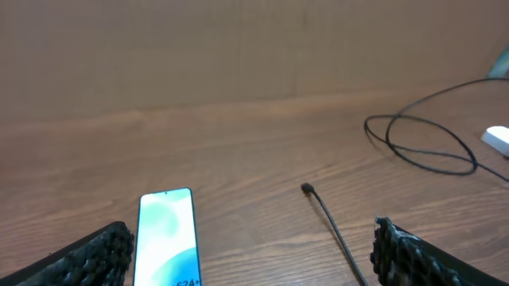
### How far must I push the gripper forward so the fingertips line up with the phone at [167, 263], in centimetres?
14.1 cm

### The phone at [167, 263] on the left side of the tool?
yep

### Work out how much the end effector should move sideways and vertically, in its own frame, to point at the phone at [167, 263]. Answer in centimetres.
left 10.4 cm, then down 19.2 cm

